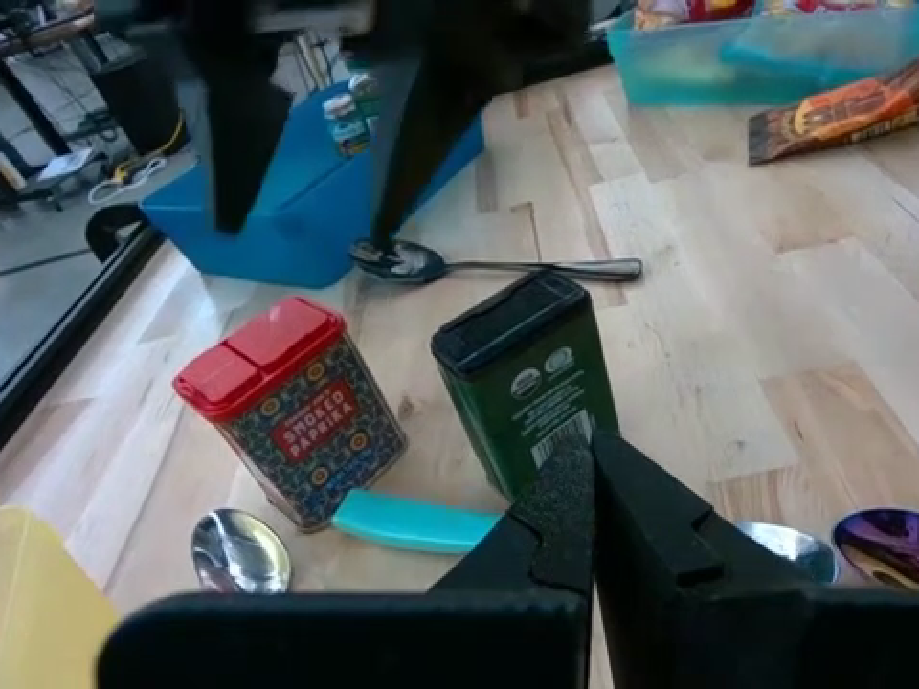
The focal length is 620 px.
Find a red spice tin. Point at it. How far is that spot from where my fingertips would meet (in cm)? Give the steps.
Where the fingertips would meet: at (585, 459), depth: about 11.0 cm
Red spice tin: at (293, 410), depth: about 25.1 cm
Ahead = object depth - fingertip depth = 25.1 - 11.0 = 14.1 cm
Right of the fingertips: about -10.5 cm
Down from the fingertips: about 0.5 cm
Distance = sqrt(ahead^2 + right^2 + down^2) = sqrt(14.1^2 + (-10.5)^2 + 0.5^2) = 17.6 cm
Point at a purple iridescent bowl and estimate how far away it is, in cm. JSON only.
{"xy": [908, 548], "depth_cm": 19.5}
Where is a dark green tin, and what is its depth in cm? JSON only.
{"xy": [533, 379], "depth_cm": 22.5}
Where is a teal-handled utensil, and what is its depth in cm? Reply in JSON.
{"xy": [420, 521], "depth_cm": 25.3}
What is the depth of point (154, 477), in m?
0.331
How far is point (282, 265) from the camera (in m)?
0.442
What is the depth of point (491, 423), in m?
0.222
